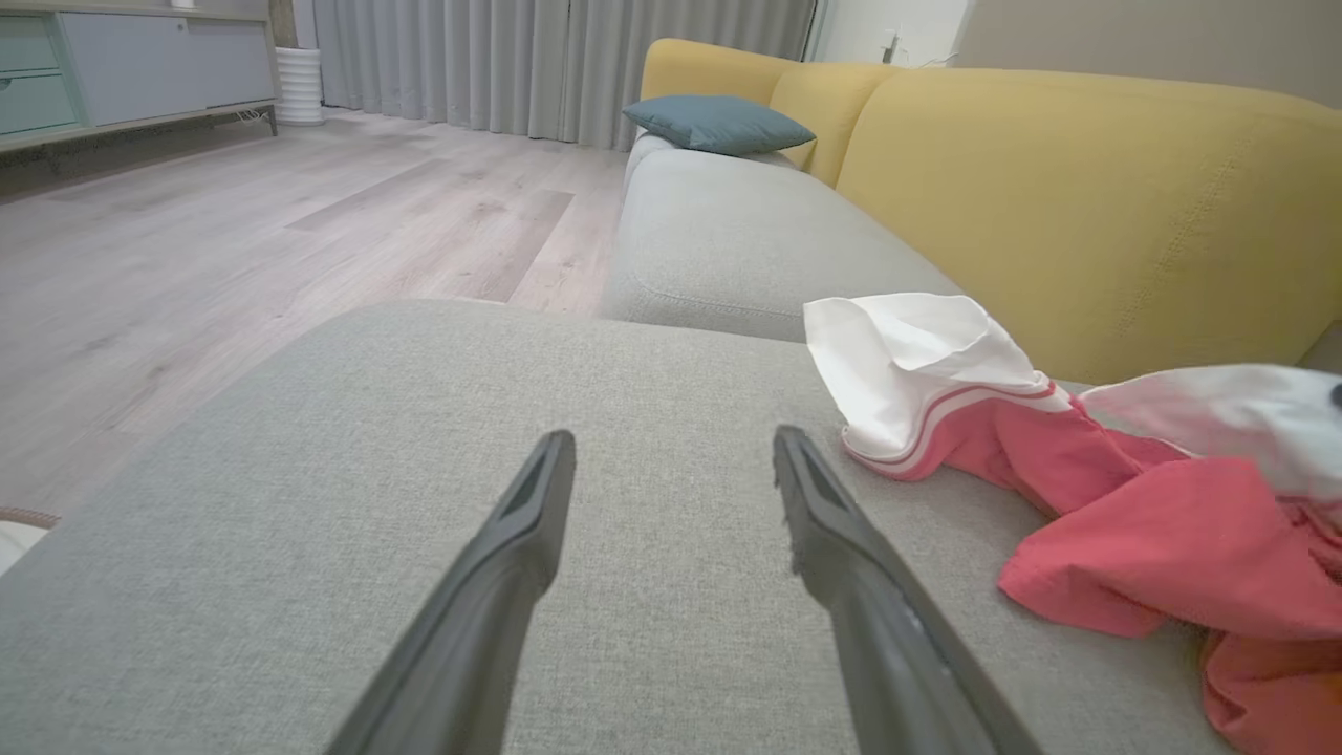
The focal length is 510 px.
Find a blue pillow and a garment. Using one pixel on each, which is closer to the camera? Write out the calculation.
Blue pillow: at (717, 120), depth ≈ 156.7 cm
Garment: at (1050, 462), depth ≈ 25.8 cm
Depths: 25.8 < 156.7
Closer: garment
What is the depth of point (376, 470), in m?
0.258
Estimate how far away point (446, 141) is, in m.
2.836
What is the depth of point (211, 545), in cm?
21.4
